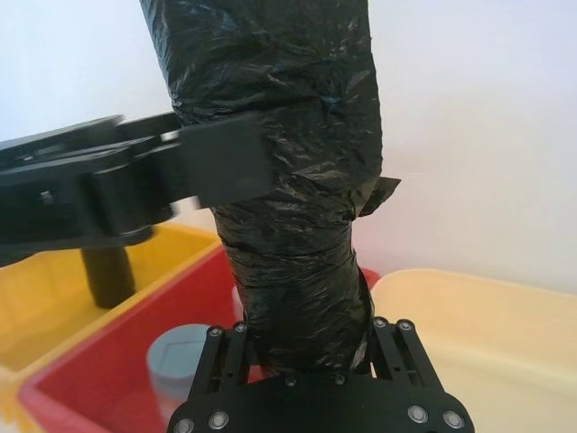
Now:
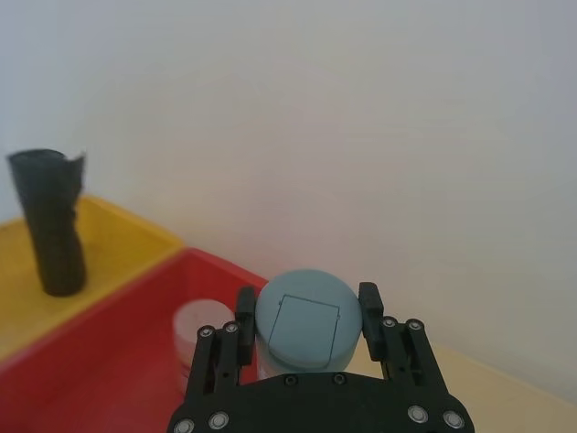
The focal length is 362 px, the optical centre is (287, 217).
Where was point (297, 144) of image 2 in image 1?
hidden
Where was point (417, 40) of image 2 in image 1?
out of view
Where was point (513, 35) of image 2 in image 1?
out of view
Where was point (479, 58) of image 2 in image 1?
out of view
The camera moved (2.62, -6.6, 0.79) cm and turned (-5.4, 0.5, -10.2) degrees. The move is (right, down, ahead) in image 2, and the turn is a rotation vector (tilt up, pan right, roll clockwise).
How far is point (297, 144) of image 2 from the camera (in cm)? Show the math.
Match in image 1: hidden, so can't triangulate
Depth: about 34.1 cm
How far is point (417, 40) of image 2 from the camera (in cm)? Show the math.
Match in image 1: out of view, so can't triangulate
Depth: about 25.9 cm
